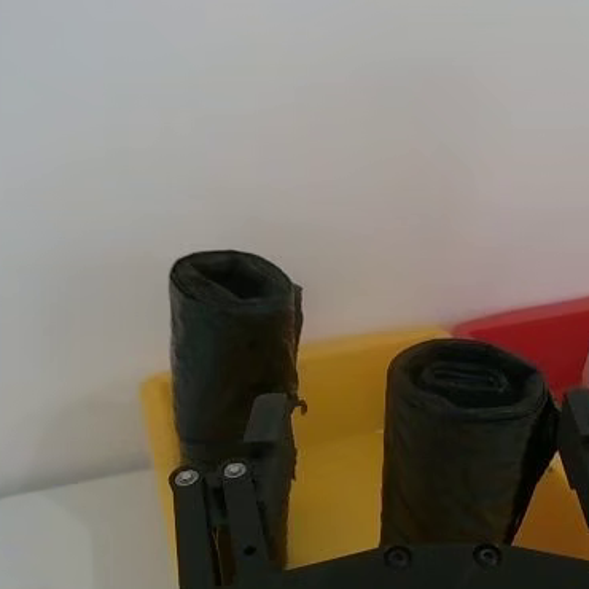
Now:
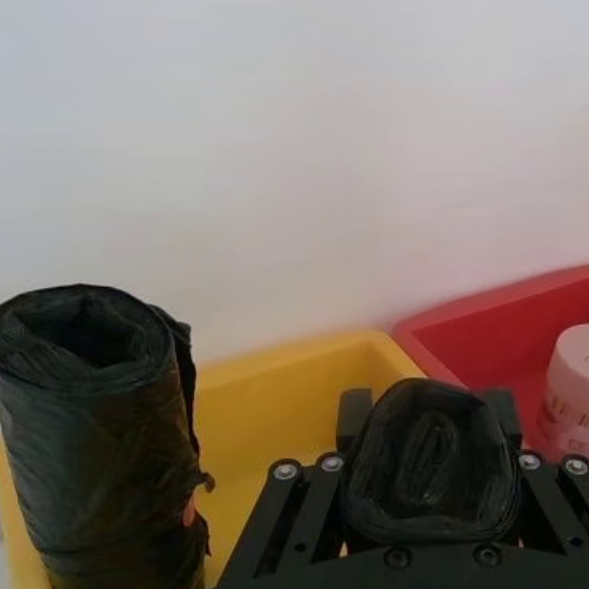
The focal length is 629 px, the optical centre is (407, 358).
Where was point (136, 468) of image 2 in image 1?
[258, 376]
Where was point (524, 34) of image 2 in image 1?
[571, 90]
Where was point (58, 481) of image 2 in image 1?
[207, 379]
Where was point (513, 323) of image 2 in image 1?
[558, 335]
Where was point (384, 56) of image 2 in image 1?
[455, 105]
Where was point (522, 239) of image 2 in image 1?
[569, 262]
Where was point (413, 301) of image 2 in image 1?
[471, 308]
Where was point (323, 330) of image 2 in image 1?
[395, 326]
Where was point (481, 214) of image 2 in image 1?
[532, 237]
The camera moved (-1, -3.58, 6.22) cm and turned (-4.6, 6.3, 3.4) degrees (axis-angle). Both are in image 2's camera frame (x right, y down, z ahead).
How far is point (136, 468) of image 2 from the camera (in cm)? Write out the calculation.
Same point in image 1: (258, 376)
Lens distortion: small
Corrected for the turn = (258, 376) rotated by (4.6, -6.3, -3.4) degrees = (183, 336)
Parallax in y = 336 - 468 = -132 px
Pixels from centre = 336 - 358 = -22 px
Depth = (focal length · move down - pixels from centre · move ahead) / parallax = (629 · (-3.58) - (-22) · 6.22) / (-132) = (-2251.82 - (-136.84)) / (-132) = -2114.98 / (-132) = 16.0 cm
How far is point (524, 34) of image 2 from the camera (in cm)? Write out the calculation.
Same point in image 1: (571, 90)
Lens distortion: small
Corrected for the turn = (571, 90) rotated by (4.6, -6.3, -3.4) degrees = (486, 27)
Parallax in x = 486 - 524 = -38 px
Pixels from centre = 486 - 407 = 79 px
Depth = (focal length · move right - pixels from centre · move ahead) / parallax = (629 · (-1) - 79 · 6.22) / (-38) = (-629 - 491.38) / (-38) = -1120.38 / (-38) = 29.5 cm
